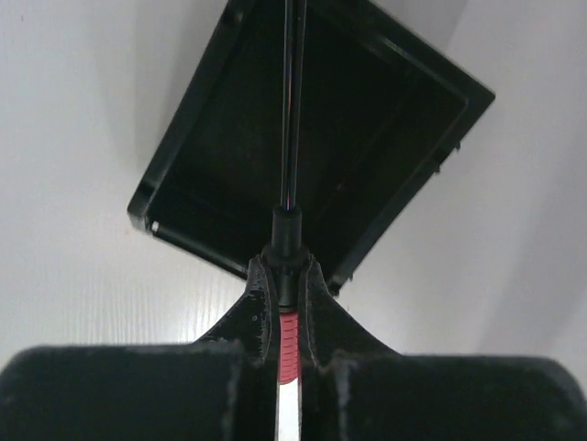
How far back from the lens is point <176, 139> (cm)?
Approximately 19.2cm.
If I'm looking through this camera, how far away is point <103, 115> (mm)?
Approximately 256mm.
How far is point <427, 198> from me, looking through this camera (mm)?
Approximately 289mm.
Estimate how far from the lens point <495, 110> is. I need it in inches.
Approximately 10.3in.
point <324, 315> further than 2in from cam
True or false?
True.
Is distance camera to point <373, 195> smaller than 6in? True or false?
False.
